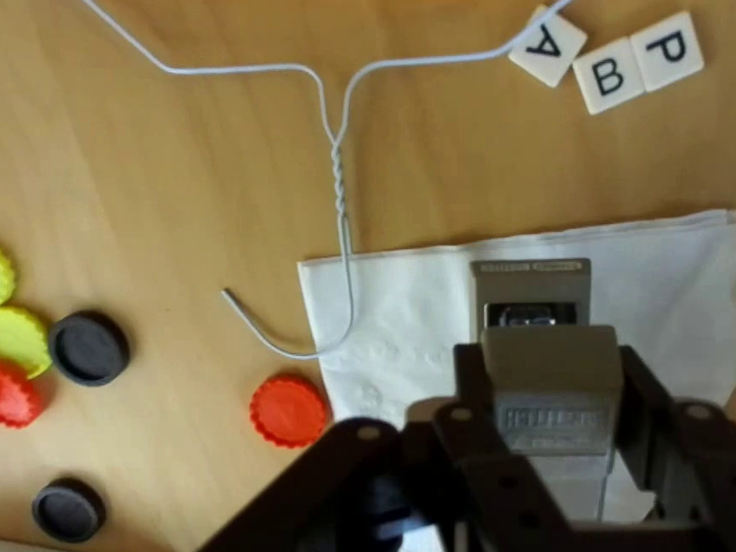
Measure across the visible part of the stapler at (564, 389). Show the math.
Physical span ≈ 2.9 cm
Edges: (494, 391), (621, 389)
Span in the image = √((621 − 494)² + (391 − 389)²) = 127 px
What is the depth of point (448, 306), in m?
0.238
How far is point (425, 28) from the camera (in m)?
0.210
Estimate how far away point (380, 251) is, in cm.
23.6
